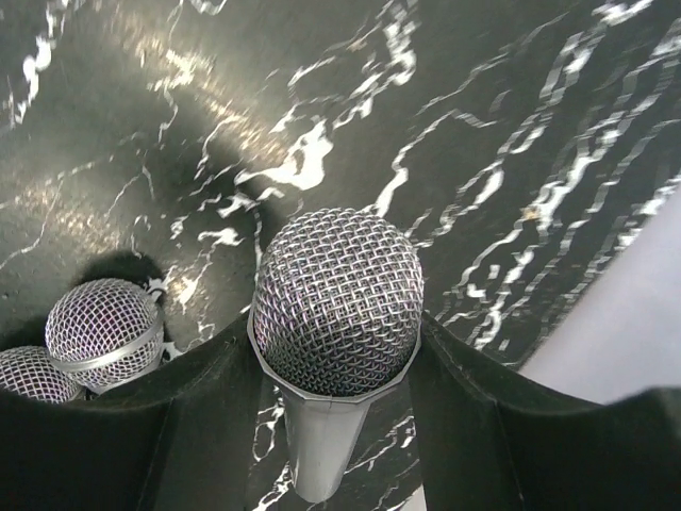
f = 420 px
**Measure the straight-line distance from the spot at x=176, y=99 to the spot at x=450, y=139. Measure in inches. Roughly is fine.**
Around 6 inches

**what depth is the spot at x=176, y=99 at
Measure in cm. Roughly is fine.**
Around 21 centimetres

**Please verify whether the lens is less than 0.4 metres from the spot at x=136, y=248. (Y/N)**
Y

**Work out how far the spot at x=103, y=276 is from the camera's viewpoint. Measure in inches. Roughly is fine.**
Around 9 inches

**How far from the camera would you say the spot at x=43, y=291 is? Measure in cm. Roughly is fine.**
Around 21 centimetres

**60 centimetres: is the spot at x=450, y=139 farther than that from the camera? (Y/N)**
N

